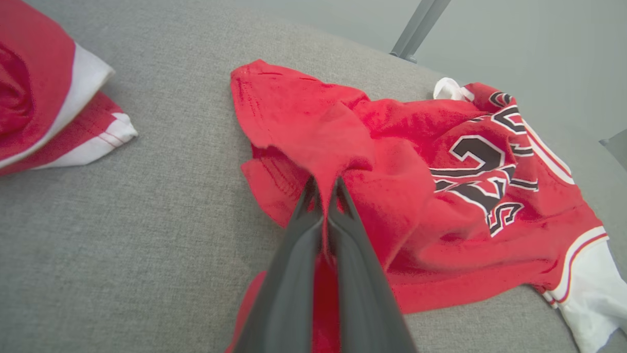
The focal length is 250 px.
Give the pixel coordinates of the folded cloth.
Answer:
[35,104]

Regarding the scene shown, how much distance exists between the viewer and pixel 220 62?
23.4 cm

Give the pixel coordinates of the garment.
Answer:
(400,166)

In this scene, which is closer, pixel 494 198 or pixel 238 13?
pixel 494 198

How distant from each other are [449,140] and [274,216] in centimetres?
16.8

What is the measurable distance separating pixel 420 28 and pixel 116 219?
74.7 centimetres

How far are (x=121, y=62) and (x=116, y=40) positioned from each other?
3.3cm

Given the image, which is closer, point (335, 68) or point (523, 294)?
point (523, 294)

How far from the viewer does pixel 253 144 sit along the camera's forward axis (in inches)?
7.26

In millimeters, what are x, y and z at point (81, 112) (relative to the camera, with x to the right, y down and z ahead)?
(-148, -40, 155)

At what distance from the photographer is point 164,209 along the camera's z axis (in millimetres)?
154

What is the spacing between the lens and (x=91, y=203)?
5.66 inches

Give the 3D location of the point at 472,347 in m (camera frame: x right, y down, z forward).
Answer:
(0.112, 0.120, 0.172)

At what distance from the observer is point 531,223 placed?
239 millimetres

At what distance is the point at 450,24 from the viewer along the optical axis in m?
0.622

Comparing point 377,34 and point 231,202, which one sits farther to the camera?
point 377,34

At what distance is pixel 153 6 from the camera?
0.257m

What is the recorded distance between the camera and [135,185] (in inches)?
6.11

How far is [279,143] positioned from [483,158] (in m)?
0.169
